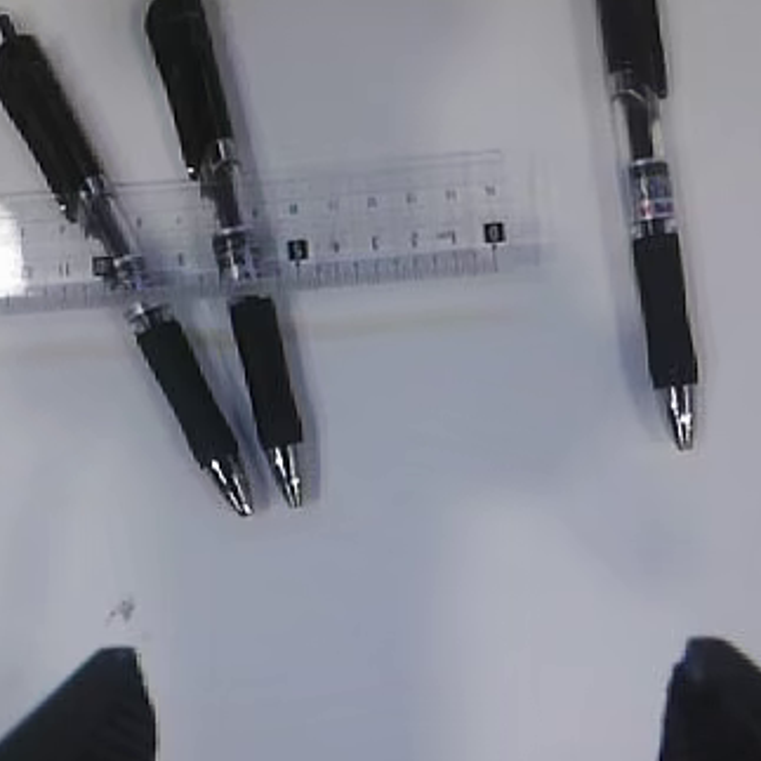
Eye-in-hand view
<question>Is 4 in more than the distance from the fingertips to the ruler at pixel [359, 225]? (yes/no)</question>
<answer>No</answer>
